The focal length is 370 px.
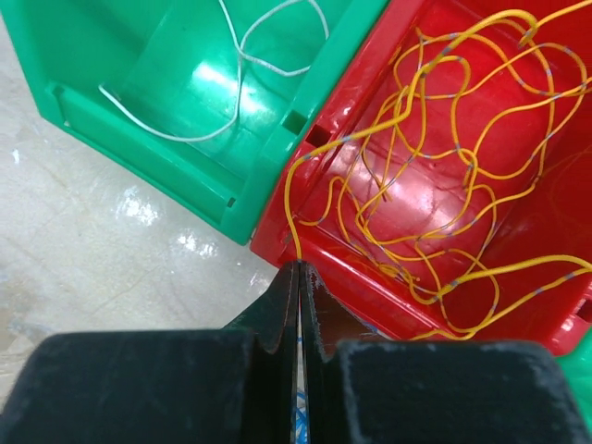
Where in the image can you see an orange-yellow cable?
[435,157]

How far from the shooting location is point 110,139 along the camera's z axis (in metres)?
0.166

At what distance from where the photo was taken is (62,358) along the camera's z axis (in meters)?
0.032

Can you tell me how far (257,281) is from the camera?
0.209m

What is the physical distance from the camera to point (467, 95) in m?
0.196

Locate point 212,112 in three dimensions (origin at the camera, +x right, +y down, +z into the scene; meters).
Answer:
(-0.051, -0.064, 0.201)

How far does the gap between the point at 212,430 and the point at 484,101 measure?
0.215 metres

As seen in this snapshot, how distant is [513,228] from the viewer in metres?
0.185

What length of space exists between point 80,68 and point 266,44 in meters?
0.093

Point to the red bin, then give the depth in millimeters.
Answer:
(555,231), 156 millimeters

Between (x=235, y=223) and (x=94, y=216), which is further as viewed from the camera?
(x=94, y=216)

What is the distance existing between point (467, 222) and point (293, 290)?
0.133 m

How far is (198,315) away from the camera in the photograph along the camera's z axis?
0.692 feet

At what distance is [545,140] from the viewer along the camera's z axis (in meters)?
0.193

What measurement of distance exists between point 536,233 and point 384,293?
0.077 metres

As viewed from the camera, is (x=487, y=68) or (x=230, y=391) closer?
(x=230, y=391)

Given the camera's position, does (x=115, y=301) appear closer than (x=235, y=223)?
No

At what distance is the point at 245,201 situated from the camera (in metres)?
0.149

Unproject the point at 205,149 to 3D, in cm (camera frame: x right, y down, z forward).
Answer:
(-5.4, -4.3, 20.1)
